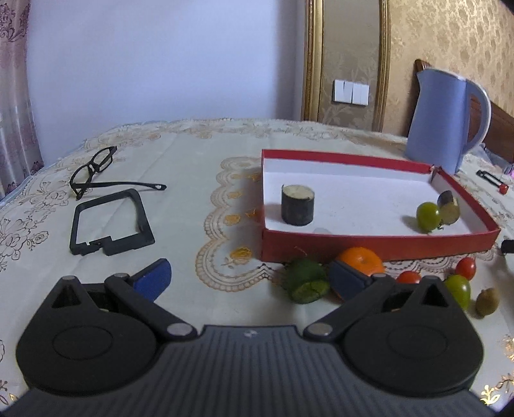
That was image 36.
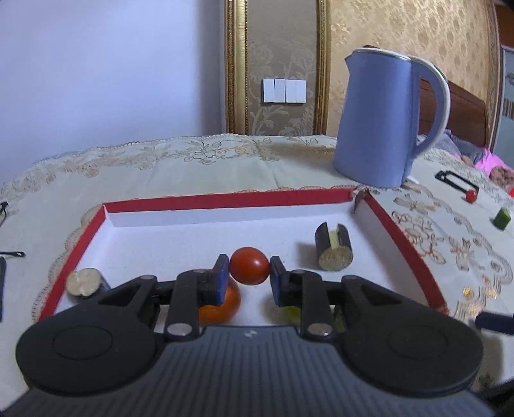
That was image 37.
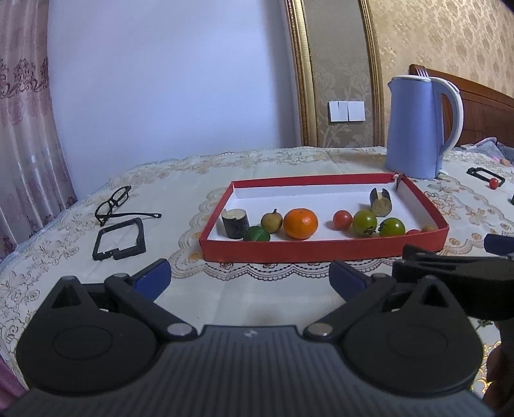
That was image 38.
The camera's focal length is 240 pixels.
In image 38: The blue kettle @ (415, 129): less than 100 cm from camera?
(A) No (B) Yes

B

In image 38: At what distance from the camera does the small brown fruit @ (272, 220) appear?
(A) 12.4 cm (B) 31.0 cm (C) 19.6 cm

B

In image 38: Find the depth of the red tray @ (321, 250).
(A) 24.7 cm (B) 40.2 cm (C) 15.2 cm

A

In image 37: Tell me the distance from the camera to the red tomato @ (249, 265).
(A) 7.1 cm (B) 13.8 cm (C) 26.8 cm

B

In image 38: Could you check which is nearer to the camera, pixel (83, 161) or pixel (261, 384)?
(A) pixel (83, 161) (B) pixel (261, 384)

B

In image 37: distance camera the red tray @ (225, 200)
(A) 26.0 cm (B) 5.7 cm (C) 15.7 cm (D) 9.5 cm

A

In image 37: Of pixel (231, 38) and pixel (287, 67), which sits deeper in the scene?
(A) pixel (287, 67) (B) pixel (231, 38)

A

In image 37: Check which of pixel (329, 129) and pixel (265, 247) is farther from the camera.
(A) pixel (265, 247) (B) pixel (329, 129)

B

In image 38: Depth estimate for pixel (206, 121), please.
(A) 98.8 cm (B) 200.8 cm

A

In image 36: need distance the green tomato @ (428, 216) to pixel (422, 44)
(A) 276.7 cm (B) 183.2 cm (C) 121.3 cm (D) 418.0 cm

C

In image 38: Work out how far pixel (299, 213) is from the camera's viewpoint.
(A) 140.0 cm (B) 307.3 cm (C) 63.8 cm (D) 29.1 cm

D

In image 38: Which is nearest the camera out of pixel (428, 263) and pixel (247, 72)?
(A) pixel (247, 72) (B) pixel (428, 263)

B

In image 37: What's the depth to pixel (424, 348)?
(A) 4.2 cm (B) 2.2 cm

A

